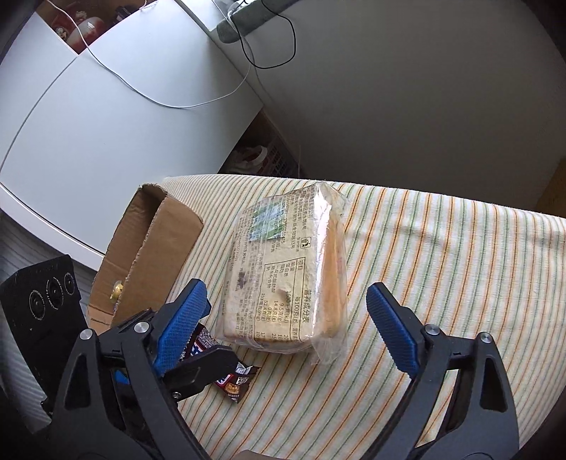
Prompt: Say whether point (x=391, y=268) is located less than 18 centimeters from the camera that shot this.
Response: Yes.

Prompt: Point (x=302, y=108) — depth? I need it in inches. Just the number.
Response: 22.9

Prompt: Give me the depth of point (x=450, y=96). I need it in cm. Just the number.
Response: 30.8

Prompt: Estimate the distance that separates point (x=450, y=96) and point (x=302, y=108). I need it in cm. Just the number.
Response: 41.6

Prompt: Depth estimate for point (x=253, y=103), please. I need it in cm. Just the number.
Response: 61.5

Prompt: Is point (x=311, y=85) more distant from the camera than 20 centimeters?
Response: Yes.

